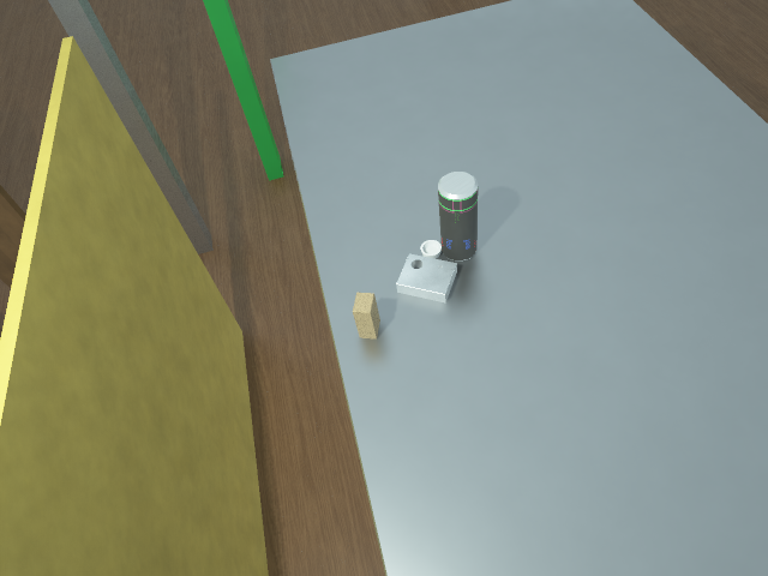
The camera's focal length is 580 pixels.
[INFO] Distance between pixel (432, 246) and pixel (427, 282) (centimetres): 8.5 cm
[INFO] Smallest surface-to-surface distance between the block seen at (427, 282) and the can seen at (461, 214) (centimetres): 1.6 cm
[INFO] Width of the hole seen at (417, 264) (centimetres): 1.8 cm
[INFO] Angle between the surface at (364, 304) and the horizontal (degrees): 1°
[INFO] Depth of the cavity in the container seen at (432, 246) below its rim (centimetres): 1.0 cm
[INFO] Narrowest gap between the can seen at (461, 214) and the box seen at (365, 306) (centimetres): 14.2 cm
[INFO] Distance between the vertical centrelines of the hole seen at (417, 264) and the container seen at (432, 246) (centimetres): 4.2 cm
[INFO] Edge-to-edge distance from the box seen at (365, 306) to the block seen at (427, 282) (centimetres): 5.3 cm
